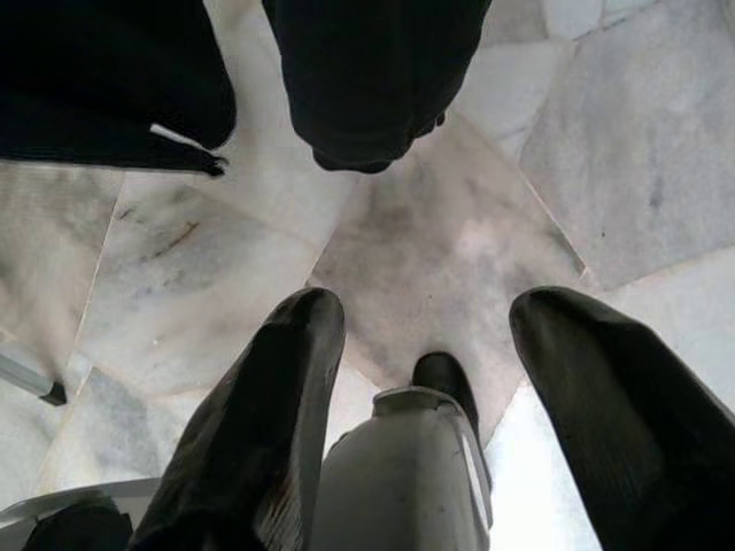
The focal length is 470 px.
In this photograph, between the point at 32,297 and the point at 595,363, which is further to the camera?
the point at 32,297

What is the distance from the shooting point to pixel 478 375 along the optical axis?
59.0cm

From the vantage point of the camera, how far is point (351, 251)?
0.633m

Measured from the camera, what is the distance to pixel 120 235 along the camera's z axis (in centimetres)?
70.7

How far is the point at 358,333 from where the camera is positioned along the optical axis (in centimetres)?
62.3

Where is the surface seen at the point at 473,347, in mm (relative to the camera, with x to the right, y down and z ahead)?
(134, 102, 594)

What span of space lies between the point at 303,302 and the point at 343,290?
1.774ft

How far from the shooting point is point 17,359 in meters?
0.724

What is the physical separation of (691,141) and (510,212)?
234 mm

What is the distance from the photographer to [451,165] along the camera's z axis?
615 millimetres

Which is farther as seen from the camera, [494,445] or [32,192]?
[32,192]

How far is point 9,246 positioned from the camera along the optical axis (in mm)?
744

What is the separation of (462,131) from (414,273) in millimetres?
200

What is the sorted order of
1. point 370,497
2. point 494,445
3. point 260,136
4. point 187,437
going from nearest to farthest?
point 187,437 → point 370,497 → point 494,445 → point 260,136

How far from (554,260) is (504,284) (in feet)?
0.225

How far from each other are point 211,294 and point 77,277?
0.232 m

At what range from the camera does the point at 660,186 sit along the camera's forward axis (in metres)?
0.572

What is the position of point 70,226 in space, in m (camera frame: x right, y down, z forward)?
(-0.472, -0.065, 0.725)

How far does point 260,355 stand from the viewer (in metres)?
0.070

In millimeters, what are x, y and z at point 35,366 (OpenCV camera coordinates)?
(-522, 155, 716)

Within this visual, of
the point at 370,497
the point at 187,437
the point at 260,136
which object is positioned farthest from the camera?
the point at 260,136

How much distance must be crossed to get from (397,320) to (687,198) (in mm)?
389
